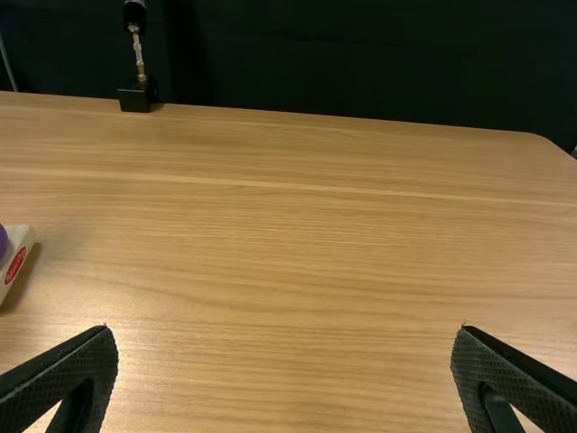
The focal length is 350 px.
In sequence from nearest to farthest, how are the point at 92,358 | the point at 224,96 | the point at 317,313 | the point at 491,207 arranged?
the point at 92,358
the point at 317,313
the point at 491,207
the point at 224,96

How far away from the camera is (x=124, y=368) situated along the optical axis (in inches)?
9.00

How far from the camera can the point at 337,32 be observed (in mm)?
645

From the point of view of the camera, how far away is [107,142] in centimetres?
47.1

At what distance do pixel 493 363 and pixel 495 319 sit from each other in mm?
251

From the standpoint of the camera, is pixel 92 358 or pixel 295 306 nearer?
pixel 92 358

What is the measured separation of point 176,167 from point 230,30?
36.0 centimetres

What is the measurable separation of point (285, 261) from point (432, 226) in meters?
0.172

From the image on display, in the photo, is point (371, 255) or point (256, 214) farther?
point (256, 214)

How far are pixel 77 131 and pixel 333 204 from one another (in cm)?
37.4

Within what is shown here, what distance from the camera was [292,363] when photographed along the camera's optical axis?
0.242 m

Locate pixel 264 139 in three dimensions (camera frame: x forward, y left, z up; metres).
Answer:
(0.513, 0.026, 0.115)

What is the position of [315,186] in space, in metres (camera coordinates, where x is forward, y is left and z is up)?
(0.422, -0.040, 0.038)

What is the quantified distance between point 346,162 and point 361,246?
0.554 ft

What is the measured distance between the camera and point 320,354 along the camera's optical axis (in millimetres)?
248

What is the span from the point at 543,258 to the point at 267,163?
1.061 ft

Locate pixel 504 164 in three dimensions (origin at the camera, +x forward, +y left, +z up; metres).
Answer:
(0.512, -0.327, 0.079)

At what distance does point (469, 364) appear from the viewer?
86mm

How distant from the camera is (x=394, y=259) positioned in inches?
13.10

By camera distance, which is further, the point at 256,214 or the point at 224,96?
the point at 224,96

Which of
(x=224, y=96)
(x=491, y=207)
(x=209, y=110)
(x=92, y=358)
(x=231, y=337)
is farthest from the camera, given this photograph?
(x=224, y=96)

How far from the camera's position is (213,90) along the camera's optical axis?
713 mm

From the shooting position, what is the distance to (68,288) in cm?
27.6
